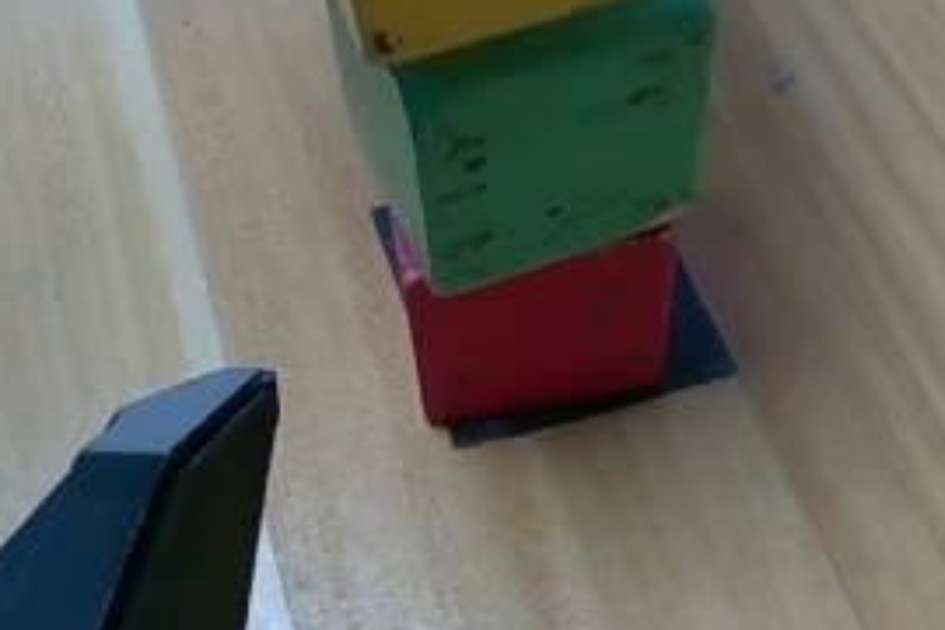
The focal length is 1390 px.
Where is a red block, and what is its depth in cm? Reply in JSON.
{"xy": [558, 337], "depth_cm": 21.4}
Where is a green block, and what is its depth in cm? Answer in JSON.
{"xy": [526, 148], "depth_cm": 17.2}
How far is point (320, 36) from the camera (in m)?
0.281
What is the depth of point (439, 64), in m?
0.161
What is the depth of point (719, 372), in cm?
23.2
